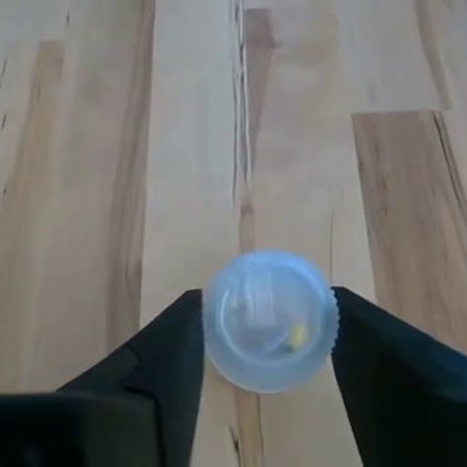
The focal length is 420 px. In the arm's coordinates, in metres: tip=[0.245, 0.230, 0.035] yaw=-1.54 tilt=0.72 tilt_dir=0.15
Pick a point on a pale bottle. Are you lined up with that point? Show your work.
Pale bottle: at (269, 322)
Going straight down, the gripper lands at: (270, 306)
Error right in the picture ≈ 0.000 m
Error up in the picture ≈ -0.006 m
Picture right, in the arm's axes = (cos(yaw), sin(yaw)) = (cos(-1.54), sin(-1.54)) = (0.031, -1.000)
Picture up, in the arm's axes = (-sin(yaw), cos(yaw)) = (1.000, 0.031)
Move = error right × picture right + error up × picture up = 0.000 × (0.031, -1.000) + (-0.006) × (1.000, 0.031) = (-0.006, 0.000) m
Goal = tip + move = (0.245, 0.230) + (-0.006, 0.000) = (0.239, 0.230) m
Length of the move = √((-0.006)² + 0.000²) = 0.006 m
Lined up (within 0.02 m)? 0.006 < 0.02, so yes
